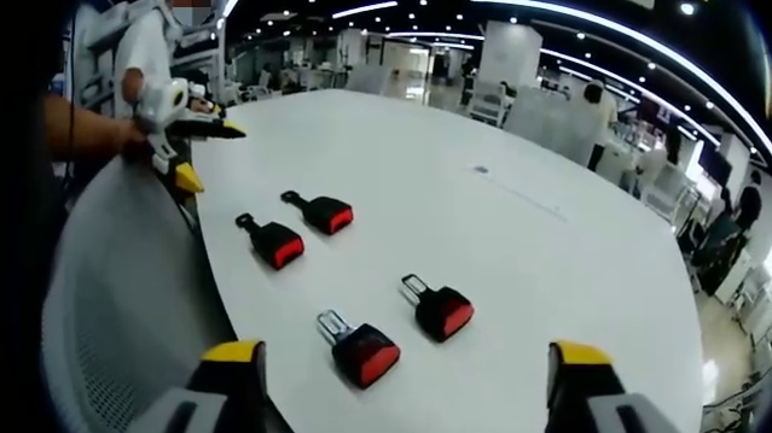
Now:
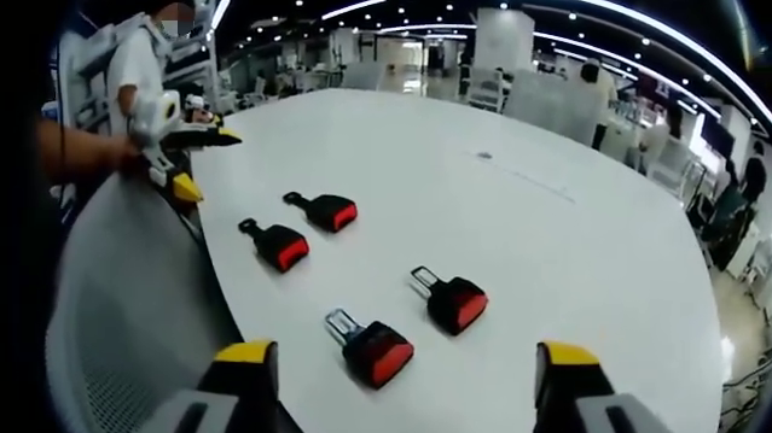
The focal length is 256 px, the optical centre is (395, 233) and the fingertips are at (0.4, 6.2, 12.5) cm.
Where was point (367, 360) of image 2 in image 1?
[355, 360]
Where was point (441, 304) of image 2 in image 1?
[429, 312]
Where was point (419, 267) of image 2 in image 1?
[410, 274]
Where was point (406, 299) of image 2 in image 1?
[396, 305]
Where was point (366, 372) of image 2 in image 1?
[354, 372]
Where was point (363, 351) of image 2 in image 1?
[351, 352]
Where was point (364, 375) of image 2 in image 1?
[352, 375]
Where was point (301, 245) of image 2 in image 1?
[297, 244]
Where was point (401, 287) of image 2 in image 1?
[392, 293]
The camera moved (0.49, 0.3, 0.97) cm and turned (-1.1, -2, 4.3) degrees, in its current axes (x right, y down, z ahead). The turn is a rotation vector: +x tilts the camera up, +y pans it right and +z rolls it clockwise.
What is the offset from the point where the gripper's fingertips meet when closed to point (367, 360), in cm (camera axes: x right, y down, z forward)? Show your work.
Match in image 1: (355, 360)
Lens distortion: small
Without the rotation = (355, 360) rotated by (1.1, 2, -4.3) degrees = (374, 356)
Parallax in x = 374 - 367 = 7 px, too small to triangulate
Depth: about 18.8 cm
Right of the camera: about -2.3 cm
Down from the camera: about 10.3 cm
Offset = (right, down, depth) - fingertips = (-2.3, 10.3, 18.8) - (0.4, 6.2, 12.5) = (-2.7, 4.1, 6.3) cm
Between the fingers? no
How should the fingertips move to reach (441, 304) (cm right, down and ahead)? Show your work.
Match in image 1: (429, 312)
Lens distortion: small
Without the rotation = (429, 312) rotated by (1.1, 2, -4.3) degrees = (444, 304)
Parallax in x = 444 - 441 = 3 px, too small to triangulate
Depth: about 23.6 cm
Right of the camera: about 4.4 cm
Down from the camera: about 6.9 cm
Offset = (right, down, depth) - fingertips = (4.4, 6.9, 23.6) - (0.4, 6.2, 12.5) = (4.0, 0.7, 11.1) cm
Between the fingers? no
